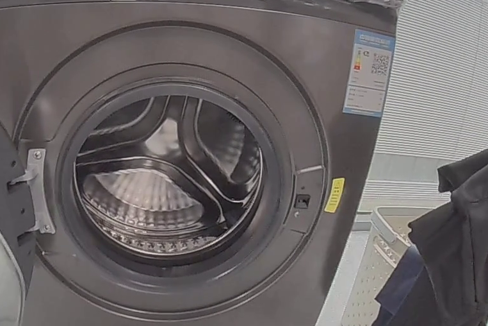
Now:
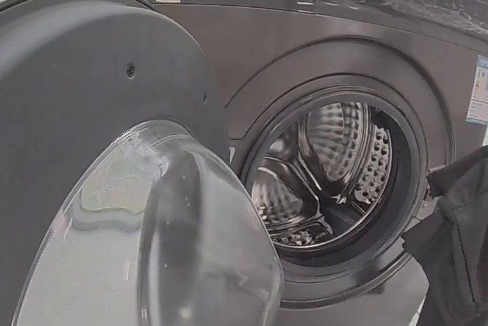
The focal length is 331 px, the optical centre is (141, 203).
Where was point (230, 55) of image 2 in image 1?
[25, 55]
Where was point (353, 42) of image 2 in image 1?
[166, 25]
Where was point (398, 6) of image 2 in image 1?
out of view
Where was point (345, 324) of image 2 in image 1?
out of view
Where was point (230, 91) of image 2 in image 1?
[30, 92]
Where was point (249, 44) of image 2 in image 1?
[42, 42]
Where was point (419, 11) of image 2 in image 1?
out of view
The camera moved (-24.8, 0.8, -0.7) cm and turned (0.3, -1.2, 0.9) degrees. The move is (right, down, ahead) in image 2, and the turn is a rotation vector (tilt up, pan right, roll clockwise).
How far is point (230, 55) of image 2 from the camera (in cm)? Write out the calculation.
In image 1: (25, 55)
Lens distortion: too large to triangulate
Depth ≈ 38.5 cm
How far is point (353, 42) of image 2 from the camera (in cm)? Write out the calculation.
In image 1: (166, 25)
Lens distortion: too large to triangulate
Depth ≈ 36.6 cm
